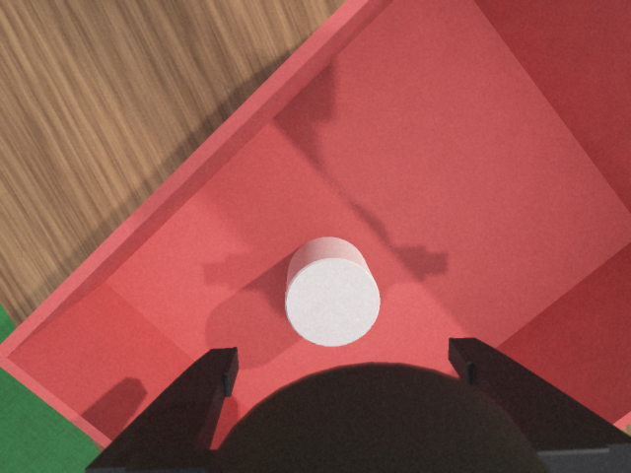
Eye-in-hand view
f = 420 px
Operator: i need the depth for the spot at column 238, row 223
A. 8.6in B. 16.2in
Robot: A
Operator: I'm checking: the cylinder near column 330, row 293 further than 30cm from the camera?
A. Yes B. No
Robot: B
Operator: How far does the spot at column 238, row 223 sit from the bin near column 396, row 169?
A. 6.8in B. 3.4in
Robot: B
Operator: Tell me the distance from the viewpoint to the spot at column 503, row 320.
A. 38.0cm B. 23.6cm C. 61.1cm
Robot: B
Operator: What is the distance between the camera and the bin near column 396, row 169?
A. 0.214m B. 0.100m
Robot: A
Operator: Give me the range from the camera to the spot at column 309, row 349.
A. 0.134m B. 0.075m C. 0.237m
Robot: C
